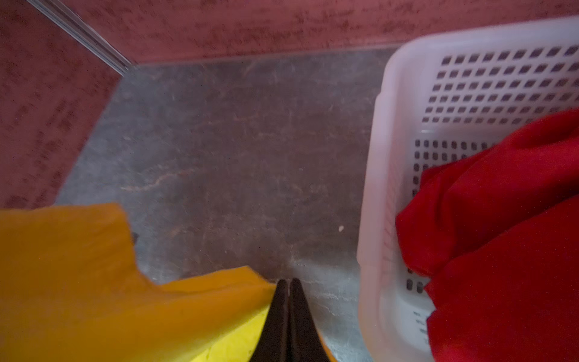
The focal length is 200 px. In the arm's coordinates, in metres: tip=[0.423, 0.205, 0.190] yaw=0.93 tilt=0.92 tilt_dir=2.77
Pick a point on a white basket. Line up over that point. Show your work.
White basket: at (469, 84)
Going straight down, the gripper lands at: (331, 278)
Error right in the picture ~ 0.161 m
Error up in the picture ~ 0.167 m
Picture right, in the arm's axes = (cos(yaw), sin(yaw)) = (cos(0.93), sin(0.93)) = (0.598, 0.802)
Picture up, in the arm's axes = (-sin(yaw), cos(yaw)) = (-0.802, 0.598)
Move = error right * picture right + error up * picture up = 0.161 * (0.598, 0.802) + 0.167 * (-0.802, 0.598) = (-0.038, 0.229) m
New position = tip + move = (0.423, 0.205) + (-0.038, 0.229) = (0.385, 0.434) m
Length of the move = sqrt((-0.038)**2 + 0.229**2) = 0.232 m
Lined up to begin with (within 0.02 m)? 0.232 >= 0.02, so no
